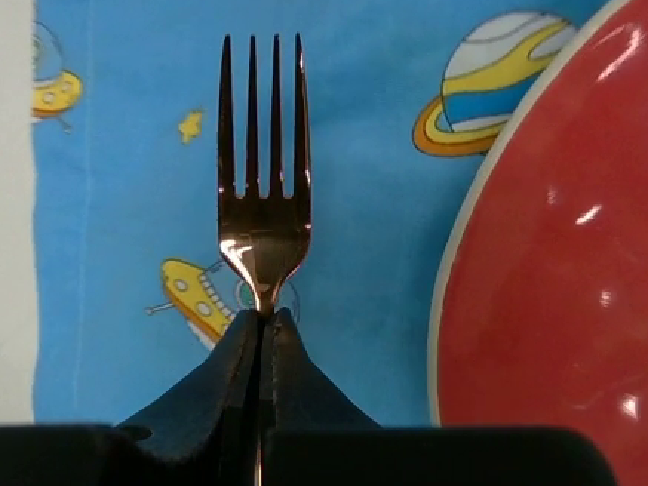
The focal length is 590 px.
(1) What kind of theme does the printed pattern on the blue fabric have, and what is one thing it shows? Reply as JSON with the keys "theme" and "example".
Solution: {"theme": "outer space", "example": "ringed planet"}
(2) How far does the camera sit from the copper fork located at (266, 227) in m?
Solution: 0.146 metres
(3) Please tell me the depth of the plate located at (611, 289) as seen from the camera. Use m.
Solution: 0.144 metres
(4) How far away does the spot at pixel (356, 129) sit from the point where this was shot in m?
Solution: 0.173 metres
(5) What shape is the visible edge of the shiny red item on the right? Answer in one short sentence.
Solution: Its visible edge is a smooth, rounded curve.
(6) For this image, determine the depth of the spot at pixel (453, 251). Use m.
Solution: 0.145 metres
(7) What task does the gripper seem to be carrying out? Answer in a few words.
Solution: Setting a table
